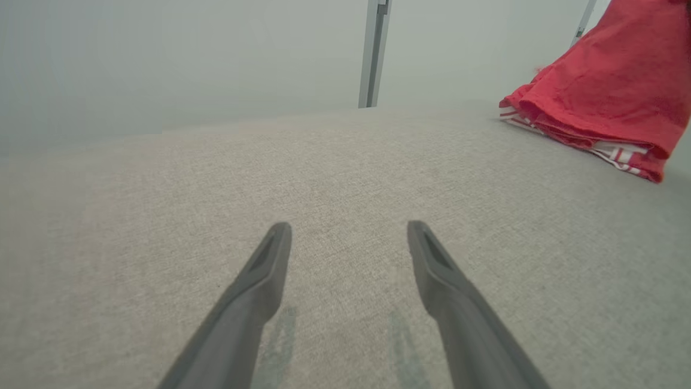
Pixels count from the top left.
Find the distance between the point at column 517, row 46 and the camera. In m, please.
0.986 m

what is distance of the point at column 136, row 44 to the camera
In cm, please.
48.9 cm

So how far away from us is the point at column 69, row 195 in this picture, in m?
0.184 m

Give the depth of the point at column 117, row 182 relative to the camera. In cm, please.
20.2 cm

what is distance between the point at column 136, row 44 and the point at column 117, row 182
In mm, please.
418 mm

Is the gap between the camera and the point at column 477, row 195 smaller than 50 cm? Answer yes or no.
yes

